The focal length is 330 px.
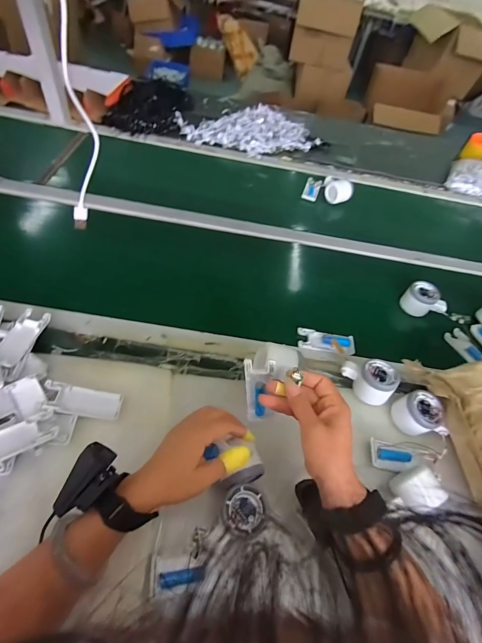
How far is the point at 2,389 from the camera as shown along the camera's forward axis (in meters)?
0.43

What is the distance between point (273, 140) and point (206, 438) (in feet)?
3.21

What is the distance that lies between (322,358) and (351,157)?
2.728ft

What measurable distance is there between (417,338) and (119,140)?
38.43 inches

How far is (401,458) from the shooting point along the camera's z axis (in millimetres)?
494

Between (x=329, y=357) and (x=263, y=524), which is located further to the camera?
(x=329, y=357)

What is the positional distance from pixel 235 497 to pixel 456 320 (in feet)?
1.81

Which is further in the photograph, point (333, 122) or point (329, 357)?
point (333, 122)

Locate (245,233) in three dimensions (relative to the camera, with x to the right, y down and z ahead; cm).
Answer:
(1.1, -22.7, 83.7)

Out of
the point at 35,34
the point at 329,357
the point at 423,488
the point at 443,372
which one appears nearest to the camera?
the point at 423,488

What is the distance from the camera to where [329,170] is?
1.02 metres

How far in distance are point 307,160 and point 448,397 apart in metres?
0.83

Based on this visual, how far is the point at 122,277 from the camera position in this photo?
2.302ft

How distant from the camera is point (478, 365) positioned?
0.46m

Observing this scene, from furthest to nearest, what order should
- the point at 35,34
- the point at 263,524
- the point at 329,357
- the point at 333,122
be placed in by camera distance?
the point at 333,122 > the point at 35,34 > the point at 329,357 > the point at 263,524

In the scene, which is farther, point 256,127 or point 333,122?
point 333,122

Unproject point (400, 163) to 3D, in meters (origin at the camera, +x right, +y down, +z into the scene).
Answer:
(0.579, -0.571, 1.187)

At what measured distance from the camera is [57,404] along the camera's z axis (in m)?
0.44

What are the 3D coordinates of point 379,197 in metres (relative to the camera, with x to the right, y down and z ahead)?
(0.427, -0.382, 1.011)

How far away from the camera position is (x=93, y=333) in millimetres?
554

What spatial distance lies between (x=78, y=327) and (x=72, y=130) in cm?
67.4

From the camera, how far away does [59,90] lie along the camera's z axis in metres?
0.89

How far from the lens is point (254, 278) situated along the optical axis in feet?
2.83
